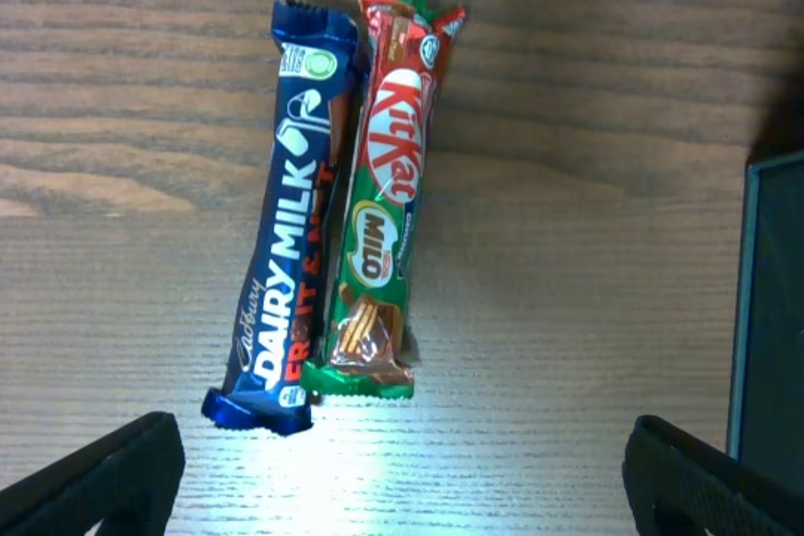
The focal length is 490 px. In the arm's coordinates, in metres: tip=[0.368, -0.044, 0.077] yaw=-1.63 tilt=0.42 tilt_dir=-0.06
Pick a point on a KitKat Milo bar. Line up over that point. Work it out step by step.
KitKat Milo bar: at (356, 367)
Going straight down, the gripper lands at: (394, 363)
Gap right in the picture ~ -0.013 m
Gap up in the picture ~ -0.002 m
Picture right, in the arm's axes = (cos(yaw), sin(yaw)) = (cos(-1.63), sin(-1.63)) = (-0.059, -0.998)
Picture up, in the arm's axes = (-sin(yaw), cos(yaw)) = (0.998, -0.059)
Move = gap right * picture right + gap up * picture up = -0.013 * (-0.059, -0.998) + (-0.002) * (0.998, -0.059) = (-0.001, 0.013) m
Target = tip + move = (0.368, -0.044) + (-0.001, 0.013) = (0.367, -0.031) m
Distance to move = sqrt((-0.001)**2 + 0.013**2) = 0.013 m
Lined up already (within 0.02 m)? 0.013 < 0.02, so yes
